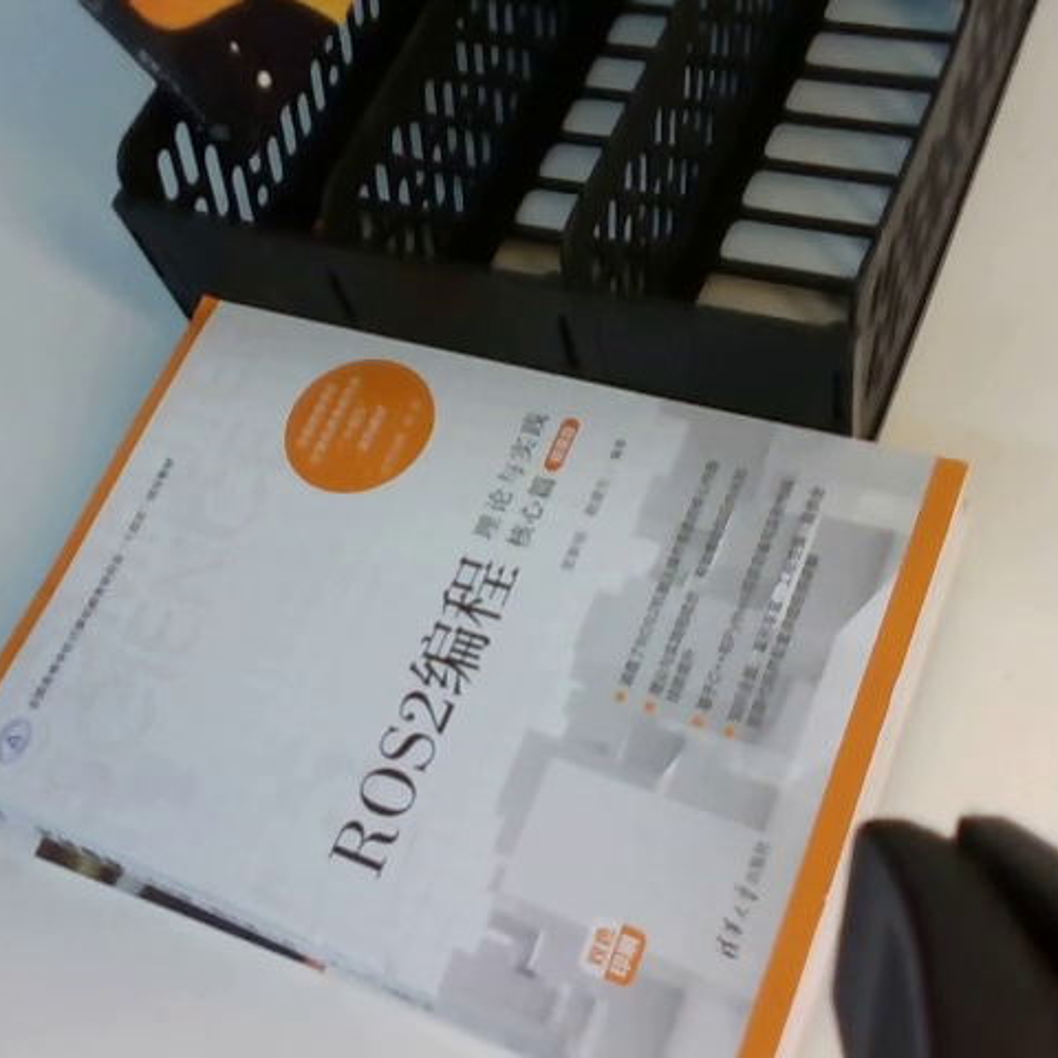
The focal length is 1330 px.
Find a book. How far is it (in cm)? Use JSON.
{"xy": [468, 682], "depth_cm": 38.6}
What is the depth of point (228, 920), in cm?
39.7
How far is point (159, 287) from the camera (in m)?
0.561
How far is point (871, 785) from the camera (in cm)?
35.7
